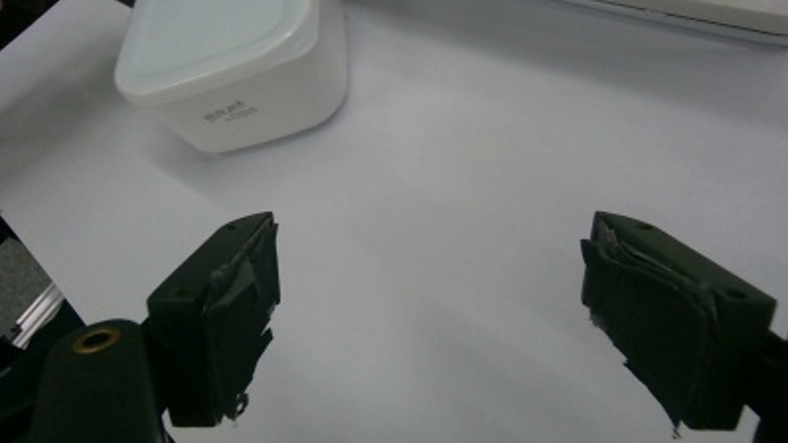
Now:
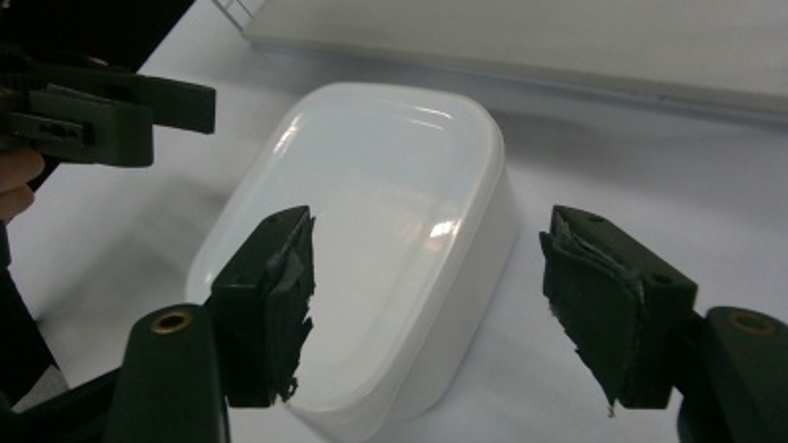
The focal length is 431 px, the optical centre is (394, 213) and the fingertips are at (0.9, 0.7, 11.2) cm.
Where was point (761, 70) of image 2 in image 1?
out of view
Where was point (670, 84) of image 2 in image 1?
out of view
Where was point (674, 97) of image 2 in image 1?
[676, 14]
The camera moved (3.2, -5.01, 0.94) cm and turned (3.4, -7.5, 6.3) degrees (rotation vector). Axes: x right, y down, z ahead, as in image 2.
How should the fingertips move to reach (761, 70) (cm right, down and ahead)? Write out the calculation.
Same point in image 1: out of view, so can't triangulate
Estimated depth ≈ 16.6 cm
Right of the camera ≈ 14.3 cm
Down from the camera ≈ -5.6 cm
From the fingertips = (right, down, depth) − fingertips = (14.3, -5.6, 16.6) − (0.9, 0.7, 11.2) = (13.4, -6.3, 5.4) cm
Between the fingers? no
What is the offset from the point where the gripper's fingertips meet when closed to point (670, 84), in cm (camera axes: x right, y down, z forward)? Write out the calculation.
Same point in image 1: out of view, so can't triangulate
Estimated depth ≈ 18.1 cm
Right of the camera = (x − centre x) × depth ÷ focal length = (670 − 394) × 18.1 ÷ 431 = 11.6 cm
Down from the camera = (y − centre y) × depth ÷ focal length = (84 − 213) × 18.1 ÷ 431 = -5.4 cm
From the fingertips = (right, down, depth) − fingertips = (11.6, -5.4, 18.1) − (0.9, 0.7, 11.2) = (10.7, -6.1, 6.9) cm
Between the fingers? no
